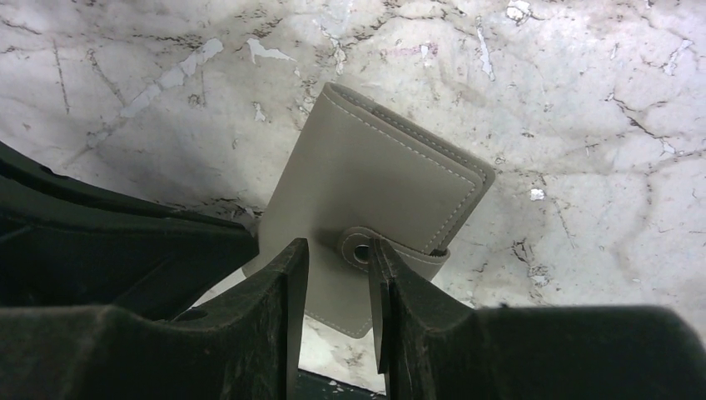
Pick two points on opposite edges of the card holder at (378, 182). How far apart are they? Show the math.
True size: about 8.1 cm
Edges: (282, 176), (442, 264)
Size in pixels = sqrt((442 - 282)^2 + (264 - 176)^2) = 183 px
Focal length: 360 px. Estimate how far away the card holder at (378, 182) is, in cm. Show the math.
Depth = focal length * true size / size in pixels = 360 * 8.1 / 183 = 15.9 cm
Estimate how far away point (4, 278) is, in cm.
10.7
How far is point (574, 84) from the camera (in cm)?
13.6
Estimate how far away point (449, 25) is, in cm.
13.4
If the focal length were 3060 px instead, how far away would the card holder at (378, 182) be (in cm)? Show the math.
Depth = focal length * true size / size in pixels = 3060 * 8.1 / 183 = 135.4 cm
